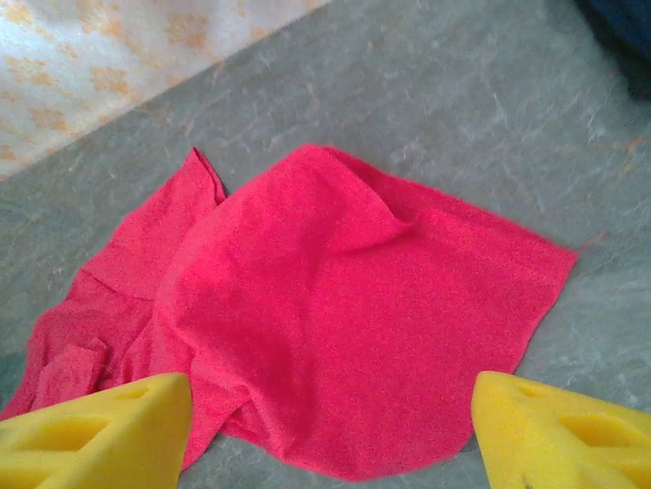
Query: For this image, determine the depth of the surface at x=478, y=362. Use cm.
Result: The depth is 23.7 cm.
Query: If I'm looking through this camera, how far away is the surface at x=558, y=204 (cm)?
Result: Estimated at 24.6 cm.
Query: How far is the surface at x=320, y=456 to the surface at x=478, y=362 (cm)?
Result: Looks like 11.9 cm.
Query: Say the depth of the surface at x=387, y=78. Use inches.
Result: I'd estimate 13.6 in.
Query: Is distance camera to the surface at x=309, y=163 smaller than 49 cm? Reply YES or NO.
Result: YES
